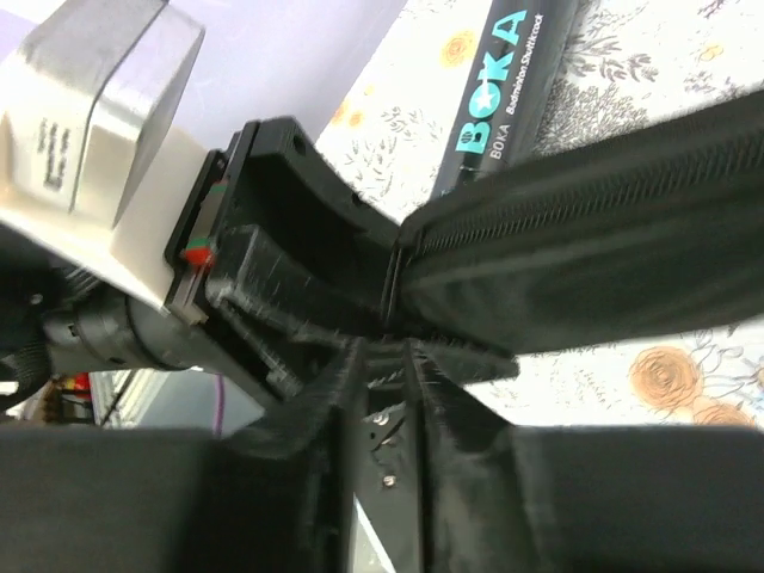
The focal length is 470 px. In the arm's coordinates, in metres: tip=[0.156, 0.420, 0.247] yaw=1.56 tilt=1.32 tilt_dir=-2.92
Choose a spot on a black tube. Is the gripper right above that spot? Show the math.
Black tube: pixel (523, 38)
Spot straight below the gripper: (612, 410)
Error right in the image: about 0.005 m (measured in the arm's xy plane; from this camera angle, the point appears left of the landing spot)
Error up in the image: about 0.264 m
Image right, in the arm's axes = (cos(yaw), sin(yaw)) = (cos(1.56), sin(1.56)) = (0.011, 1.000)
Image up, in the arm's axes = (-sin(yaw), cos(yaw)) = (-1.000, 0.011)
Move = error right * image right + error up * image up = 0.005 * (0.011, 1.000) + 0.264 * (-1.000, 0.011) = (-0.264, 0.008) m
Target = tip + move = (0.156, 0.420) + (-0.264, 0.008) = (-0.108, 0.428) m
Length of the move = sqrt((-0.264)^2 + 0.008^2) = 0.264 m
Lined up (within 0.02 m)? 0.264 >= 0.02, so no
